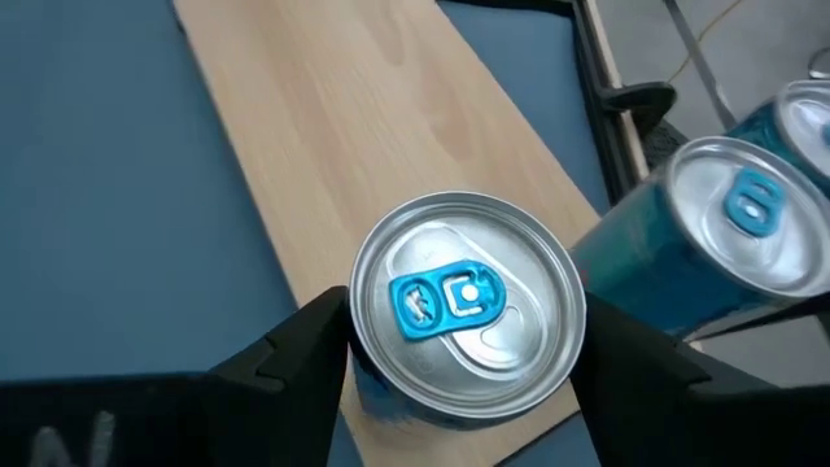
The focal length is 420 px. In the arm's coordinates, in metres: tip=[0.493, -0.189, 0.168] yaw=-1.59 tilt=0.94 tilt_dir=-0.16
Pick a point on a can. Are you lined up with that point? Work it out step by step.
Can: at (462, 374)
Going straight down, the gripper lands at: (460, 305)
Error right in the image ≈ -0.003 m
Error up in the image ≈ -0.020 m
Image right, in the arm's axes = (cos(yaw), sin(yaw)) = (cos(-1.59), sin(-1.59)) = (-0.019, -1.000)
Image up, in the arm's axes = (-sin(yaw), cos(yaw)) = (1.000, -0.019)
Move = error right × image right + error up × image up = -0.003 × (-0.019, -1.000) + (-0.020) × (1.000, -0.019) = (-0.020, 0.003) m
Goal = tip + move = (0.493, -0.189) + (-0.020, 0.003) = (0.473, -0.186) m
Length of the move = √((-0.020)² + 0.003²) = 0.02022 m
Lined up (within 0.02 m)? 0.02022 ≥ 0.02, so no
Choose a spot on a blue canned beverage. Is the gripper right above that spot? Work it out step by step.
Blue canned beverage: at (785, 127)
Going straight down, the gripper lands at: (460, 305)
Error right in the image ≈ 0.109 m
Error up in the image ≈ 0.062 m
Image right, in the arm's axes = (cos(yaw), sin(yaw)) = (cos(-1.59), sin(-1.59)) = (-0.019, -1.000)
Image up, in the arm's axes = (-sin(yaw), cos(yaw)) = (1.000, -0.019)
Move = error right × image right + error up × image up = 0.109 × (-0.019, -1.000) + 0.062 × (1.000, -0.019) = (0.060, -0.110) m
Goal = tip + move = (0.493, -0.189) + (0.060, -0.110) = (0.553, -0.299) m
Length of the move = √(0.060² + (-0.110)²) = 0.125 m
Lined up (within 0.02 m)? 0.125 ≥ 0.02, so no
